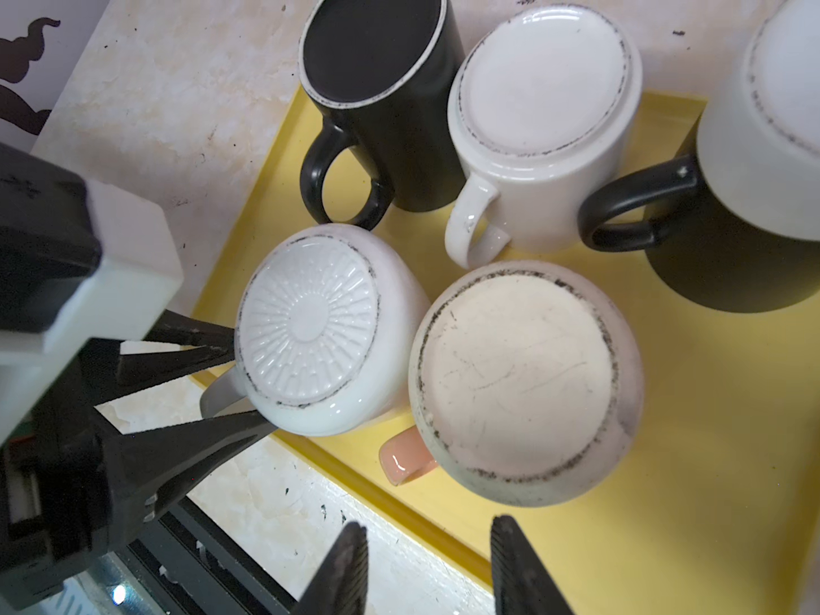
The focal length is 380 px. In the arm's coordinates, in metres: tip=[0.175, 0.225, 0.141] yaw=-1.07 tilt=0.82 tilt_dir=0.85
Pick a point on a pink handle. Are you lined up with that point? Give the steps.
Pink handle: pixel (408, 457)
Going straight down, the gripper lands at: (502, 484)
Error right in the picture ≈ -0.033 m
Error up in the picture ≈ 0.016 m
Picture right, in the arm's axes = (cos(yaw), sin(yaw)) = (cos(-1.07), sin(-1.07)) = (0.480, -0.877)
Picture up, in the arm's axes = (-sin(yaw), cos(yaw)) = (0.877, 0.480)
Move = error right × picture right + error up × picture up = -0.033 × (0.480, -0.877) + 0.016 × (0.877, 0.480) = (-0.002, 0.037) m
Target = tip + move = (0.175, 0.225) + (-0.002, 0.037) = (0.173, 0.262) m
Distance to move = √((-0.002)² + 0.037²) = 0.037 m
Lined up (within 0.02 m)? 0.037 ≥ 0.02, so no
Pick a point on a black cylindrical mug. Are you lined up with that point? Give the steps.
Black cylindrical mug: pixel (381, 88)
Going straight down, the gripper lands at: (502, 484)
Error right in the picture ≈ -0.026 m
Error up in the picture ≈ 0.165 m
Picture right, in the arm's axes = (cos(yaw), sin(yaw)) = (cos(-1.07), sin(-1.07)) = (0.480, -0.877)
Picture up, in the arm's axes = (-sin(yaw), cos(yaw)) = (0.877, 0.480)
Move = error right × picture right + error up × picture up = -0.026 × (0.480, -0.877) + 0.165 × (0.877, 0.480) = (0.132, 0.102) m
Target = tip + move = (0.175, 0.225) + (0.132, 0.102) = (0.307, 0.327) m
Distance to move = √(0.132² + 0.102²) = 0.167 m
Lined up (within 0.02 m)? 0.167 ≥ 0.02, so no
